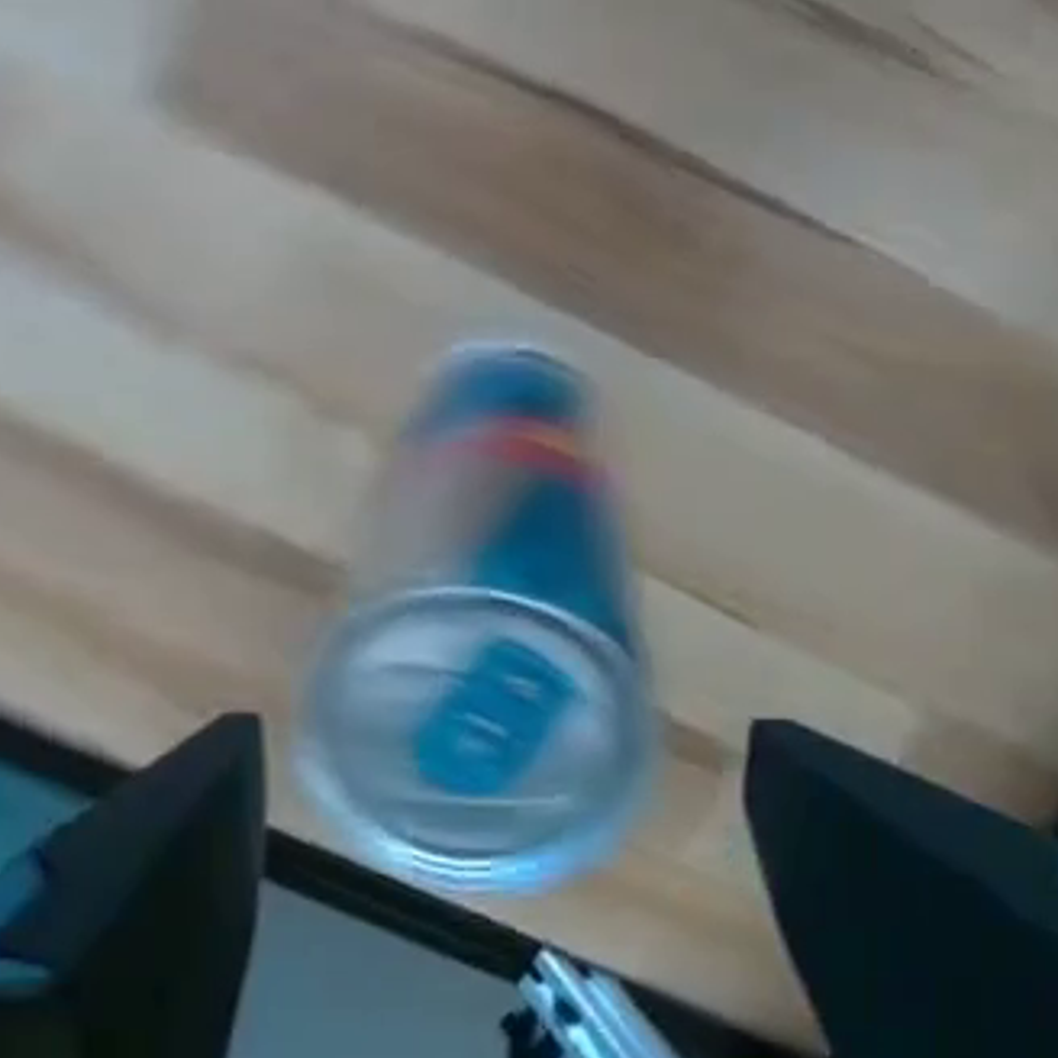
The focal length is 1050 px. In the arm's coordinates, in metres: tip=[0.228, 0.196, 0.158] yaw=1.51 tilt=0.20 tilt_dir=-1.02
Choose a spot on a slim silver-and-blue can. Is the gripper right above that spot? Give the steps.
Slim silver-and-blue can: pixel (479, 627)
Going straight down, the gripper lands at: (556, 566)
Offset right in the image: about -0.010 m
Offset up in the image: about -0.006 m
Image right, in the arm's axes = (cos(yaw), sin(yaw)) = (cos(1.51), sin(1.51)) = (0.061, 0.998)
Image up, in the arm's axes = (-sin(yaw), cos(yaw)) = (-0.998, 0.061)
Move = offset right * image right + offset up * image up = -0.010 * (0.061, 0.998) + (-0.006) * (-0.998, 0.061) = (0.005, -0.010) m
Target = tip + move = (0.228, 0.196) + (0.005, -0.010) = (0.233, 0.186) m
Length of the move = sqrt(0.005^2 + (-0.010)^2) = 0.011 m
Lined up (within 0.02 m)? 0.011 < 0.02, so yes
